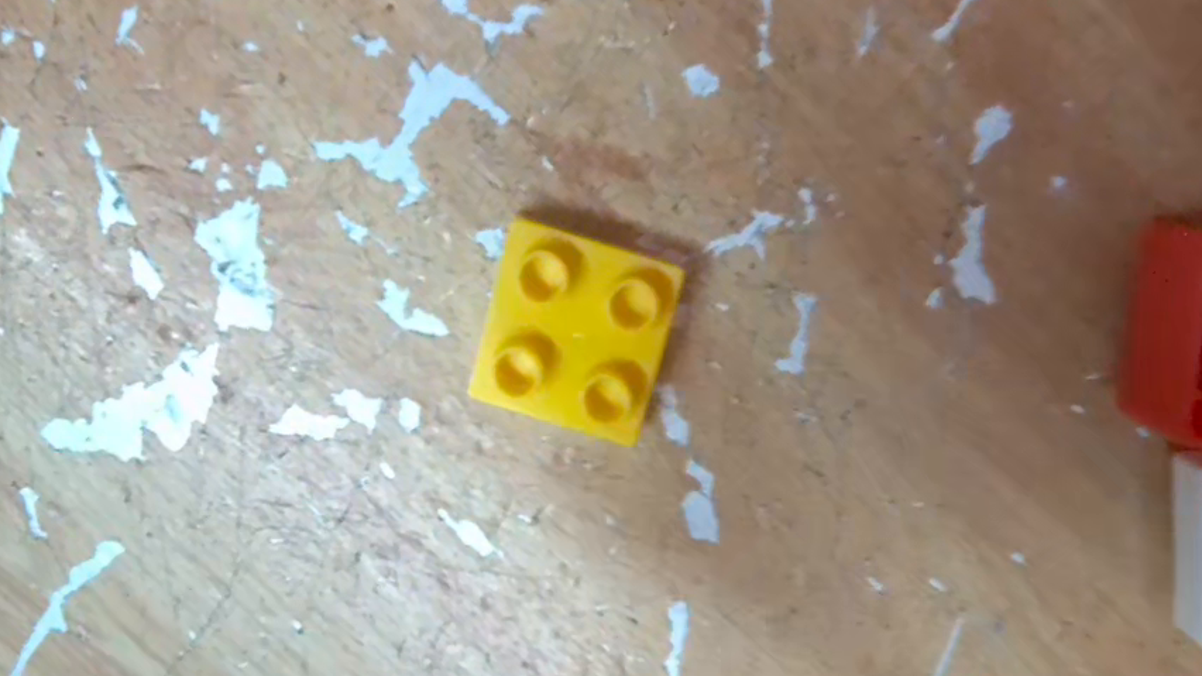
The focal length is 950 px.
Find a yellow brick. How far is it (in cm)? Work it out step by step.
Position in the image: (579, 301)
Opposite edges: (550, 421), (600, 243)
Span in pixels = √((600 − 550)² + (421 − 243)²) = 185 px
Actual span ≈ 3.1 cm
Depth = focal length × actual span / span in pixels = 950 × 3.1 / 185 = 15.9 cm
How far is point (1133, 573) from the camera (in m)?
0.180
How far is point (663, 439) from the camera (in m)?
0.180
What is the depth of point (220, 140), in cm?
17.5
